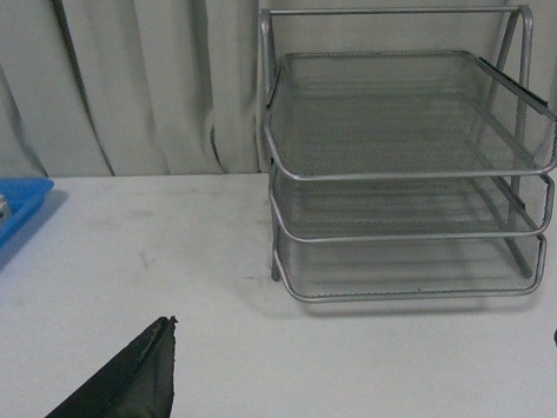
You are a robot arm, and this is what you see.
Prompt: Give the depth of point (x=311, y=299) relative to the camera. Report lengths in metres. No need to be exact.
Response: 0.47 metres

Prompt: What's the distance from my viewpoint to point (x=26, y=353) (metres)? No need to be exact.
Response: 0.47 metres

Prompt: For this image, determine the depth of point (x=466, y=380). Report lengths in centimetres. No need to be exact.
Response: 40 centimetres

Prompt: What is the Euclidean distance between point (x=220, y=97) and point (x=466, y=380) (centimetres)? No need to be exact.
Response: 47 centimetres

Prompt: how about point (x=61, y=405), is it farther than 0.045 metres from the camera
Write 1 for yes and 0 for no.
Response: 1

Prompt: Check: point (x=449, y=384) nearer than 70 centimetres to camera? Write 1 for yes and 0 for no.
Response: 1

